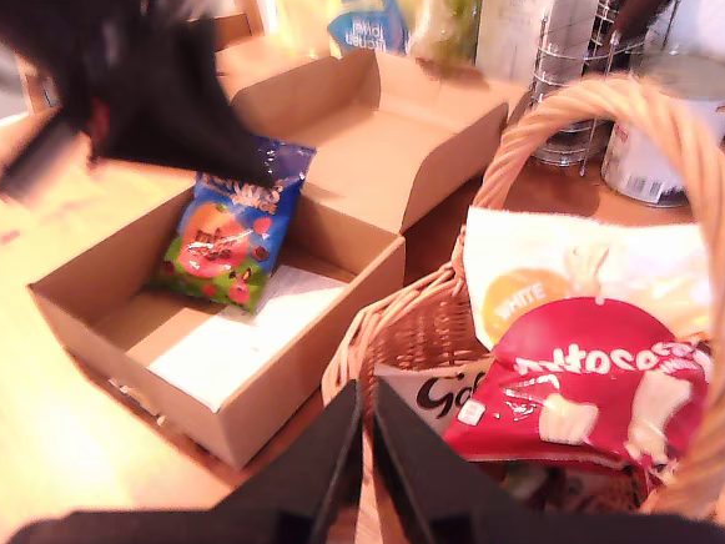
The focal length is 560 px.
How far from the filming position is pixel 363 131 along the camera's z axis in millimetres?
593

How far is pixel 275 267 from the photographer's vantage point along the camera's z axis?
0.512 metres

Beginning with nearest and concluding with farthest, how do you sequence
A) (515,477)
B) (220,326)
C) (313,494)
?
(313,494) < (515,477) < (220,326)

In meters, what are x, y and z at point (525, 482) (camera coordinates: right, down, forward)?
(0.082, 0.106, 0.286)

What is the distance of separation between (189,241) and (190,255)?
0.012 m

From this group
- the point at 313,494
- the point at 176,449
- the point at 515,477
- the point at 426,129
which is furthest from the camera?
the point at 426,129

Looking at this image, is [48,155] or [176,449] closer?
[48,155]

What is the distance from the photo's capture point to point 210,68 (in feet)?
0.832

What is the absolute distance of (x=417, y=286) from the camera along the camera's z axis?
1.050 feet

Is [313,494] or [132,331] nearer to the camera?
[313,494]

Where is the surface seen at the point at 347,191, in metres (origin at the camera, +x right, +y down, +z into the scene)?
(-0.013, -0.072, 0.502)

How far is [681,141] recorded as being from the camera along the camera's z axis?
17.8 centimetres

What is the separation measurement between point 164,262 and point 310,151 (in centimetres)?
15.5

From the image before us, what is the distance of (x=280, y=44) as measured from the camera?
90.9 centimetres

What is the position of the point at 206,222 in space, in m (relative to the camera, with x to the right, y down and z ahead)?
(-0.130, -0.041, 0.469)

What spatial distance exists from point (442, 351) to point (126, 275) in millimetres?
279

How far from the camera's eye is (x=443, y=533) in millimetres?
67

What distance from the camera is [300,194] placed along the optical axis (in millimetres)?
488

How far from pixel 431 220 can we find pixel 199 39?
13.94 inches

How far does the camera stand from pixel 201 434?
0.359 metres

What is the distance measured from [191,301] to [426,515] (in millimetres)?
436

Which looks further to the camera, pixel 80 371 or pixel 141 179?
pixel 141 179

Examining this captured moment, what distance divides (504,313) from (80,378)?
0.340 m
